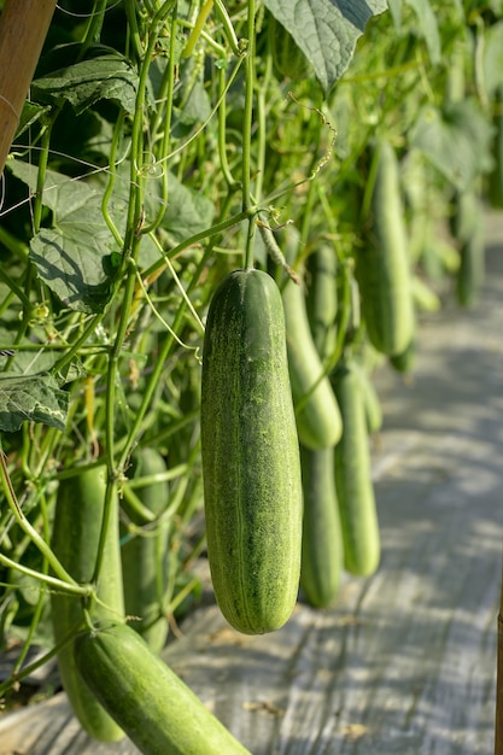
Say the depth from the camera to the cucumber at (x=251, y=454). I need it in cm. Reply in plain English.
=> In camera coordinates, the cucumber at (x=251, y=454) has a depth of 86.5 cm.
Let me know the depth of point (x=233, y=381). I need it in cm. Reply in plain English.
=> The z-distance from the camera to point (x=233, y=381) is 86.8 cm.
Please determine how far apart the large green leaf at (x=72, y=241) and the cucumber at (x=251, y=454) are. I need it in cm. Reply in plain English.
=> The distance of the large green leaf at (x=72, y=241) from the cucumber at (x=251, y=454) is about 17.3 cm.
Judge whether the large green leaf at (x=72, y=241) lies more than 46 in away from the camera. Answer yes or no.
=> no
